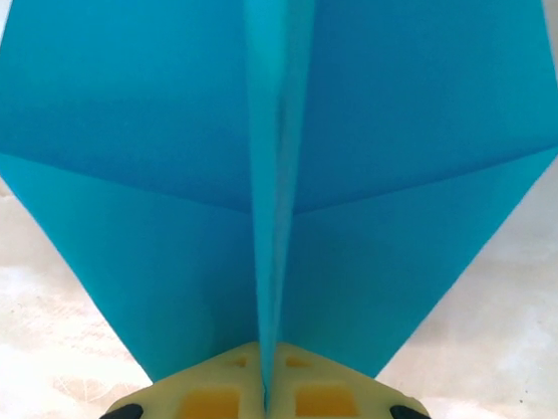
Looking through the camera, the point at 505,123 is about 0.085 metres away.
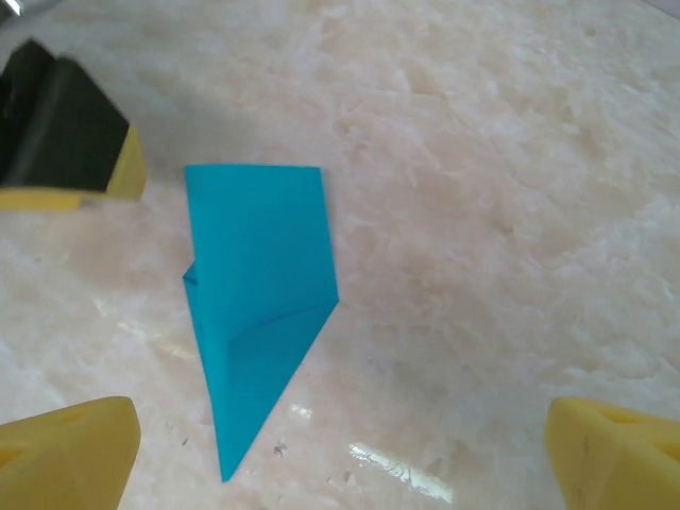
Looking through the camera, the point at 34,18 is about 0.317 metres away.
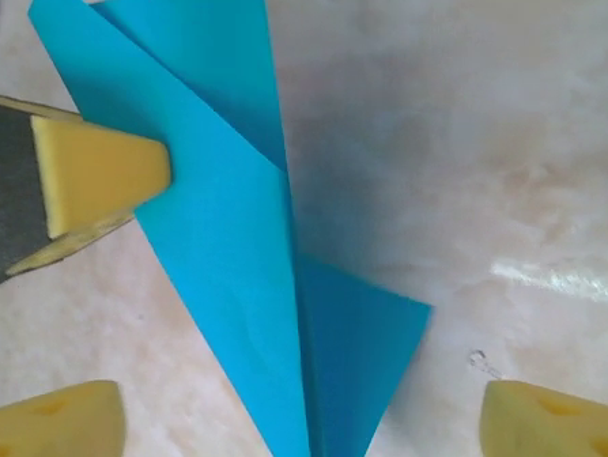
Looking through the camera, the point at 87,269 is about 0.403 metres away.
